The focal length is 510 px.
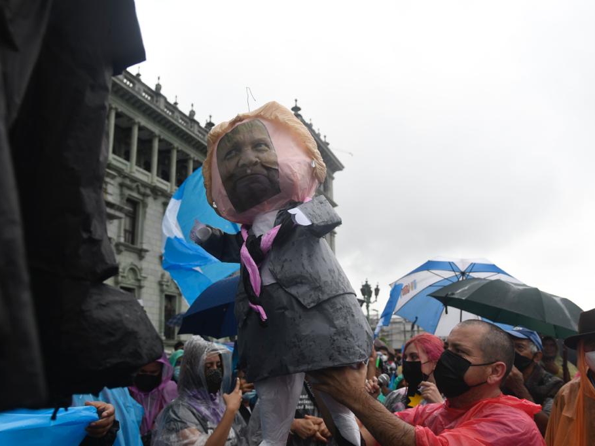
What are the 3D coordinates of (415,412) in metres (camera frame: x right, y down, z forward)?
(0.73, 1.16, 3.13)

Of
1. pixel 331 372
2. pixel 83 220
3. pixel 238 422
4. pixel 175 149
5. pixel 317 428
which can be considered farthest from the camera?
pixel 175 149

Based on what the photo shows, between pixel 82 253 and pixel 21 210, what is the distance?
0.14m

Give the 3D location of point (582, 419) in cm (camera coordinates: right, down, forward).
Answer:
(192, 132, 341)

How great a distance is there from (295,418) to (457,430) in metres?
1.18

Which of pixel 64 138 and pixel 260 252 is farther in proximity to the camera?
pixel 260 252

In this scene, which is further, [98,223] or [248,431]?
[248,431]

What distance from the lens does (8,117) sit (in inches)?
30.7

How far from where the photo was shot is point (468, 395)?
2844 millimetres

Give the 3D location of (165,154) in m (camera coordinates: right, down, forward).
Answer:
(-7.12, -3.70, 28.08)

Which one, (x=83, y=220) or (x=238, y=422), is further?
(x=238, y=422)

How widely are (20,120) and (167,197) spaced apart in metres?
26.0

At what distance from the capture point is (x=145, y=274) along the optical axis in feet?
79.0

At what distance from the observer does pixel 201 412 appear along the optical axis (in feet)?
12.5

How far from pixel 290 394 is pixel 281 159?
3.57 ft

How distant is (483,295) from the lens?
15.7 feet

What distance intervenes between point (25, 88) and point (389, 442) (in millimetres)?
2086

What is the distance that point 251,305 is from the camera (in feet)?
7.24

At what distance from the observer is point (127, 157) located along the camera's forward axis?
25330 millimetres

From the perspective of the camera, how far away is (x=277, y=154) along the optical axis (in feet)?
8.33

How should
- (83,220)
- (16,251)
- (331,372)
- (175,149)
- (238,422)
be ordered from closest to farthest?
(16,251), (83,220), (331,372), (238,422), (175,149)

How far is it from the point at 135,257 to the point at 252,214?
22.4 m

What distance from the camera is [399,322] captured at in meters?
46.2
